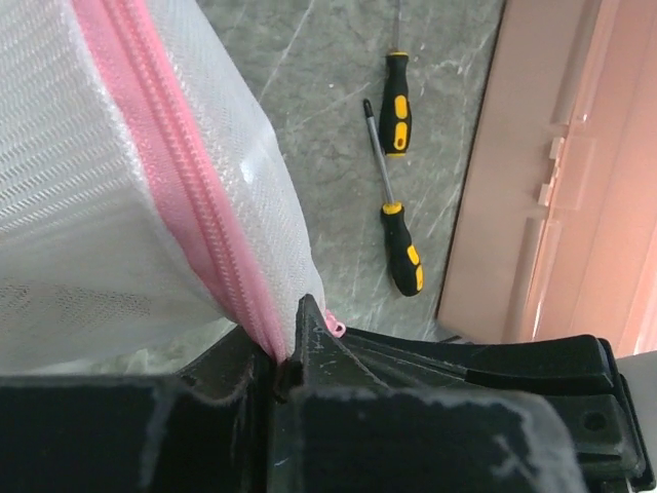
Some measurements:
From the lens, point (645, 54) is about 40.8 centimeters away.
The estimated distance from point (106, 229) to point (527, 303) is 45.2 centimeters.
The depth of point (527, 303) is 46.4 centimeters.
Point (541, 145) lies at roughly 45.4 centimeters from the camera.
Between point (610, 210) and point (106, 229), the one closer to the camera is point (106, 229).
